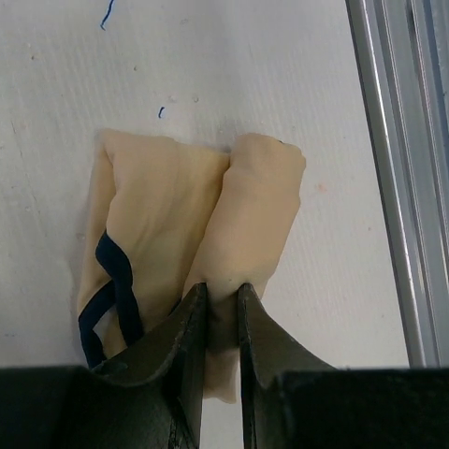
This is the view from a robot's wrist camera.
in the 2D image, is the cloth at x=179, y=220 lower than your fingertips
No.
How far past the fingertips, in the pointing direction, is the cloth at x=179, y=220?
About 2 centimetres.
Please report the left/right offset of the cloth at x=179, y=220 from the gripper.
Left: 2 centimetres.
